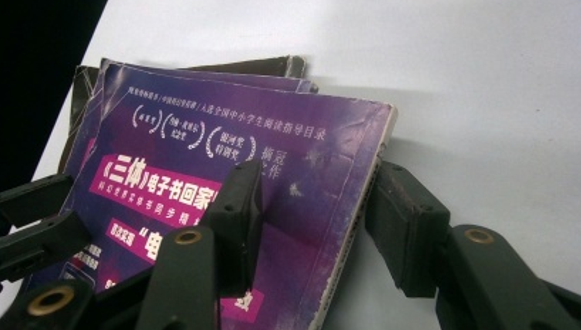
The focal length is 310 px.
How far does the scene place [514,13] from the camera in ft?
0.34

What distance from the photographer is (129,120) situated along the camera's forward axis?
0.17m

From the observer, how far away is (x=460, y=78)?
10.6 centimetres

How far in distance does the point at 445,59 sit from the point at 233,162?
0.08m

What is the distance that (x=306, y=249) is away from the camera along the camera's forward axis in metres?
0.10

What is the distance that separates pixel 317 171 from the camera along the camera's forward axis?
88mm

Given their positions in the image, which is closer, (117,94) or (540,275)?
(540,275)

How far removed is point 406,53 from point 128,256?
0.14 m

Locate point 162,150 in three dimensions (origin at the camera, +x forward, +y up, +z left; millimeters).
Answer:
(151, 7, 63)

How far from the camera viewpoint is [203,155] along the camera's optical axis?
12.1 cm

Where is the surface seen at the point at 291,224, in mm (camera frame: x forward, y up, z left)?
(90, -17, 0)

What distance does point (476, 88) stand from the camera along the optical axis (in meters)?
0.10

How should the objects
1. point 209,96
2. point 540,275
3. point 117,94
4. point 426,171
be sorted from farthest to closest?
point 117,94 → point 209,96 → point 426,171 → point 540,275

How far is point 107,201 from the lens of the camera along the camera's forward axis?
0.542 feet

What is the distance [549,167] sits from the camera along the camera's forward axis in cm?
8.7

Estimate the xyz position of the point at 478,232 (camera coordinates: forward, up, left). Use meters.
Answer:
(0.067, -0.015, -0.041)

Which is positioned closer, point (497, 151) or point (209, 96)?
point (497, 151)

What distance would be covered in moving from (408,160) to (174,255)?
8.2cm

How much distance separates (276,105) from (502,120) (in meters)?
0.07

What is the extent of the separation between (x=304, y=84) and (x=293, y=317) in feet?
0.27

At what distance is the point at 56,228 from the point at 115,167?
40 millimetres

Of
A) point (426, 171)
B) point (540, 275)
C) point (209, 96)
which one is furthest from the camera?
point (209, 96)
